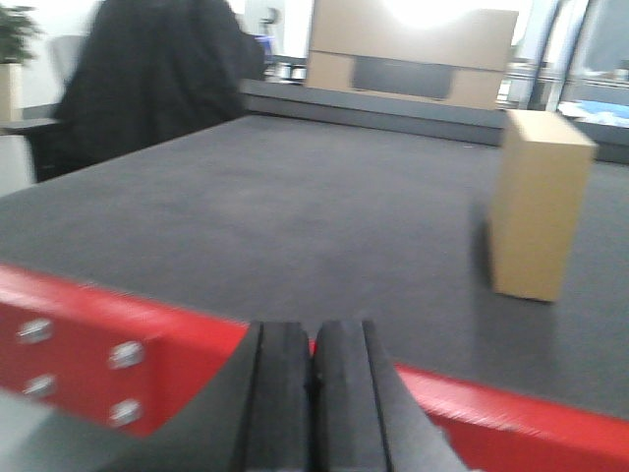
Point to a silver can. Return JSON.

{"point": null}

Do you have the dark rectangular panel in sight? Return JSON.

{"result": true}

